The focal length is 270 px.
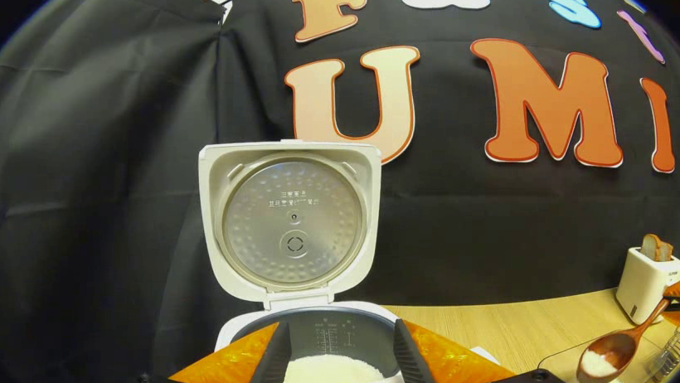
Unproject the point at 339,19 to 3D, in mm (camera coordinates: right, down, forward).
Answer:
(0, -548, 595)

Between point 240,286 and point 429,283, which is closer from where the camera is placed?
point 240,286

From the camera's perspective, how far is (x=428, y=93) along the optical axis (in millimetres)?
500

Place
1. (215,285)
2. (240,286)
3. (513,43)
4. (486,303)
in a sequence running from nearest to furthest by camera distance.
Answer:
(240,286)
(513,43)
(486,303)
(215,285)

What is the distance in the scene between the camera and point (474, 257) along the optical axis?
52.7 centimetres

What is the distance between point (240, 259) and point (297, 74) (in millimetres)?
551

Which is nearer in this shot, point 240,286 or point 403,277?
point 240,286

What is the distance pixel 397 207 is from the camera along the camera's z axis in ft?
1.836

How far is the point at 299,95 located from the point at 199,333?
2.577 feet

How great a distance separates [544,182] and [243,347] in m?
0.602

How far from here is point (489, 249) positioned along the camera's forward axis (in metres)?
0.512

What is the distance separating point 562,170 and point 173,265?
978 millimetres

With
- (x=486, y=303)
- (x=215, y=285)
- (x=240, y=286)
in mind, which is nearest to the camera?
(x=240, y=286)

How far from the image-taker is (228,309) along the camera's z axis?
25.76 inches

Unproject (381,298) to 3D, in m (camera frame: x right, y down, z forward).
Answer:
(0.110, 0.315, 0.632)

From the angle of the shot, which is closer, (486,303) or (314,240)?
(314,240)

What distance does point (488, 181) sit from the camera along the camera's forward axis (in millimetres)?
485

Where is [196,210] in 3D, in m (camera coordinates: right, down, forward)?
(-0.406, 0.052, 0.670)

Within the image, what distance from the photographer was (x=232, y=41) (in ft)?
2.622

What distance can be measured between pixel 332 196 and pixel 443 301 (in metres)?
0.463

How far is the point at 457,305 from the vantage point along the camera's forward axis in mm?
576

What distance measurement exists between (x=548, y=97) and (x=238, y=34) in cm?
99.2

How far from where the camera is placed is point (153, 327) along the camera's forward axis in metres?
0.481
